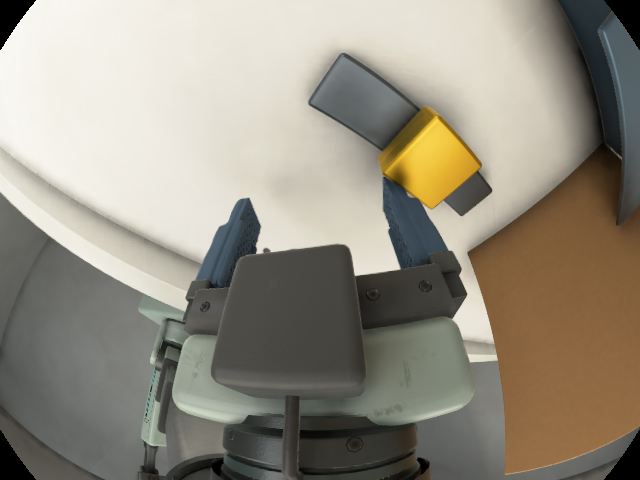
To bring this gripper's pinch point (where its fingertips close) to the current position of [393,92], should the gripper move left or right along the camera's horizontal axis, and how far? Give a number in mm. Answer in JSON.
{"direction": "right", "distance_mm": 44}

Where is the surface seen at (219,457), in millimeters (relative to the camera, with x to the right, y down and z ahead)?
(-58, 126, 76)

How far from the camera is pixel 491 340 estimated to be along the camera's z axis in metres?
0.607

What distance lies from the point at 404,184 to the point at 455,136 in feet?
0.143

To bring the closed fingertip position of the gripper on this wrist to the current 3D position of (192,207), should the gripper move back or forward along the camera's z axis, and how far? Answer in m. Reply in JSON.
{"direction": "forward", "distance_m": 0.052}

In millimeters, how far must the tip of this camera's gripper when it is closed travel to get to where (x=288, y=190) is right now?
44

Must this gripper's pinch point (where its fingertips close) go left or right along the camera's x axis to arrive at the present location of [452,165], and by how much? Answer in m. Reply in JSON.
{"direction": "right", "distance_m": 0.081}

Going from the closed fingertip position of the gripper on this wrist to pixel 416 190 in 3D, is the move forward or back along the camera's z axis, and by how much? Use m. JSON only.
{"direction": "back", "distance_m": 0.026}

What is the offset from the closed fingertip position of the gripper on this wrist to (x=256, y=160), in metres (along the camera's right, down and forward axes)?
(-0.049, -0.037, 0.011)

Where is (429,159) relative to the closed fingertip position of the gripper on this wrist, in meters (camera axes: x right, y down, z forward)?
(0.065, -0.020, -0.044)

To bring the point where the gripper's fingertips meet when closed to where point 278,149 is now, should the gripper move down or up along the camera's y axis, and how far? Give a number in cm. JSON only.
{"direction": "up", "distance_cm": 4.2}

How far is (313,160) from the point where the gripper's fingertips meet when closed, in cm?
3.6

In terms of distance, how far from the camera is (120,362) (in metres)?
1.208

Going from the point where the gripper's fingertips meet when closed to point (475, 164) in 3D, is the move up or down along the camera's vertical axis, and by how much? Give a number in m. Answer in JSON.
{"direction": "up", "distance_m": 0.020}

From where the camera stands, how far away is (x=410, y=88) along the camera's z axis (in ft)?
0.379

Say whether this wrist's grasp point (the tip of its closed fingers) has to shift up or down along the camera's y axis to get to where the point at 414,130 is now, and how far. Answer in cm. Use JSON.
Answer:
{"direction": "up", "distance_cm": 3.4}

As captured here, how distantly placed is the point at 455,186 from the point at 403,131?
4.9 centimetres

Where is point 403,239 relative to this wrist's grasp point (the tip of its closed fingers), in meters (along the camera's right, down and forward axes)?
(0.045, 0.026, -0.045)

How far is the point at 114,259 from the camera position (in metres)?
0.216

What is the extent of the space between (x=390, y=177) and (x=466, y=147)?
5.1cm
